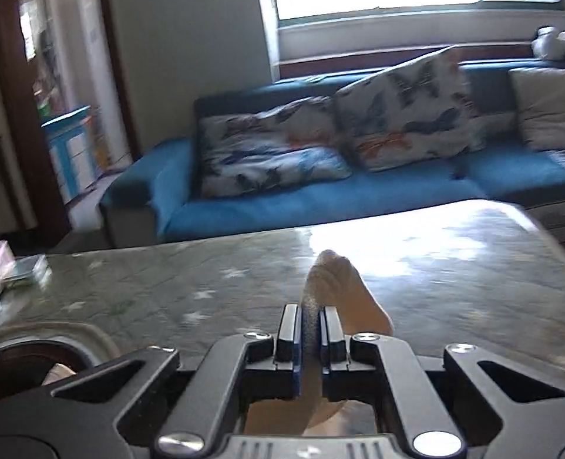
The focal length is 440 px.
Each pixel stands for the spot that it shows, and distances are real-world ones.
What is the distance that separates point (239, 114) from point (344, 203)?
788mm

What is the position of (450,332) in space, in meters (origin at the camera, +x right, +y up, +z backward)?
(0.146, -0.092, -0.357)

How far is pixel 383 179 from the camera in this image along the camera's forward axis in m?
1.661

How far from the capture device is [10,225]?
2434 millimetres

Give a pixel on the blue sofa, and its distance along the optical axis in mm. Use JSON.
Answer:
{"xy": [309, 204], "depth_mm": 1530}

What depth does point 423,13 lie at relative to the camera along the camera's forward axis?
2.390 m

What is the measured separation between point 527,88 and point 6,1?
2963mm

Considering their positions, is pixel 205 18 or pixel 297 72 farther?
pixel 297 72

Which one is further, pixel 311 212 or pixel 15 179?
pixel 15 179

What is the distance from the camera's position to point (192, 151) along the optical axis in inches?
75.72

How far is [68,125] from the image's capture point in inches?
121.44

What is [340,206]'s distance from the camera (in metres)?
1.479

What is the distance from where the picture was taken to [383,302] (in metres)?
0.418

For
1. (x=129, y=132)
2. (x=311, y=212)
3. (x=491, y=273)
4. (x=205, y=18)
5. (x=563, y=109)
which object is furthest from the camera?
(x=129, y=132)

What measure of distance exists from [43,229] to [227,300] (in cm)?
246.0

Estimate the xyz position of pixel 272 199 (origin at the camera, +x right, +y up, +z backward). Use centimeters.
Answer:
(-3.9, 11.2, -162.5)

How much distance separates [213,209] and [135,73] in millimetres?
1016

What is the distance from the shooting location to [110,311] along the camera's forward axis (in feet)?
1.592
